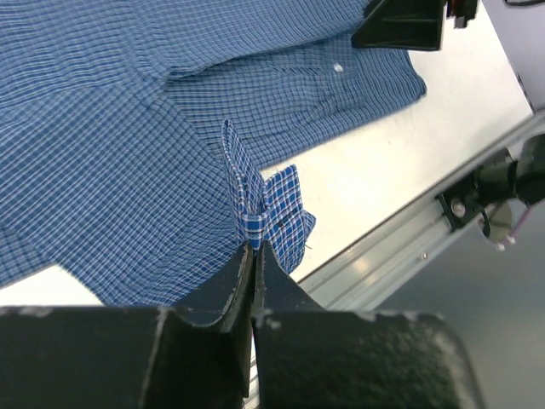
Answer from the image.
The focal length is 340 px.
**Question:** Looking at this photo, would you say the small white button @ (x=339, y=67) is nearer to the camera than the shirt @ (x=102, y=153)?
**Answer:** no

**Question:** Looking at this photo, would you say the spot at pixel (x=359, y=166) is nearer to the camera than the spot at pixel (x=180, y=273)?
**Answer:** no

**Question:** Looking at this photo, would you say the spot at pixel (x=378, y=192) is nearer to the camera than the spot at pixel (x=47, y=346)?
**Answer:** no

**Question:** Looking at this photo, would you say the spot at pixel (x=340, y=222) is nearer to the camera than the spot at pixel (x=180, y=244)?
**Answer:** no

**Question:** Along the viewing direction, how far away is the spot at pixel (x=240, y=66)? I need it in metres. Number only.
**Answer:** 0.409

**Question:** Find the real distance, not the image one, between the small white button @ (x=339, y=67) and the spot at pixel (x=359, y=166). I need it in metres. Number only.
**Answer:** 0.141

